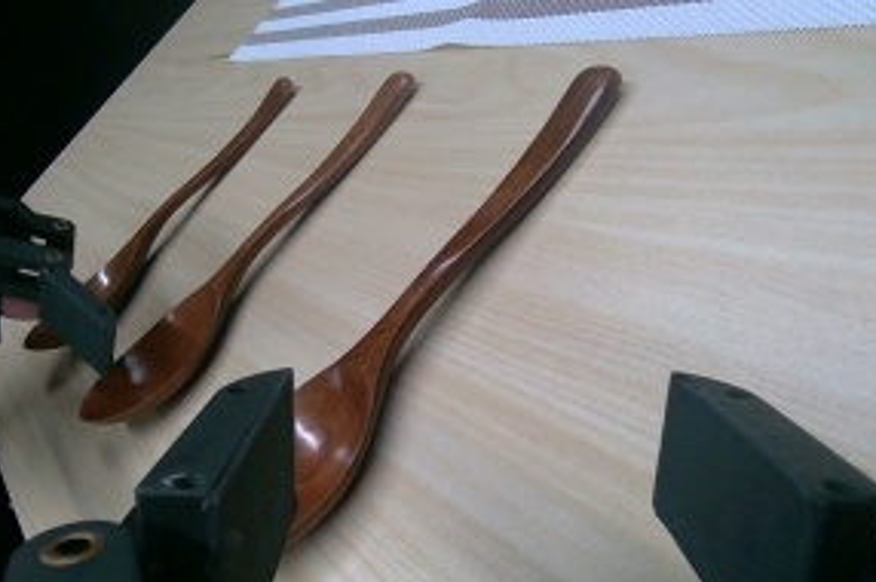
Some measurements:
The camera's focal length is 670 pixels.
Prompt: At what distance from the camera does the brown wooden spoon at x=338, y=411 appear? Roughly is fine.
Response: The brown wooden spoon at x=338, y=411 sits about 17 cm away.

